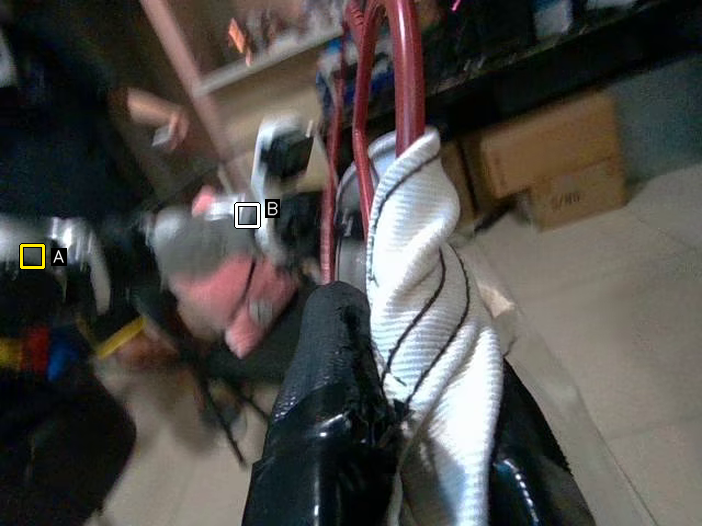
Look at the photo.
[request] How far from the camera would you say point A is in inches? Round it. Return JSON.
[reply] {"value_in": 12}
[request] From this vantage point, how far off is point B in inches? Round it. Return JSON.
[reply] {"value_in": 17}
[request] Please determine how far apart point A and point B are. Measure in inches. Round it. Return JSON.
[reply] {"value_in": 7}
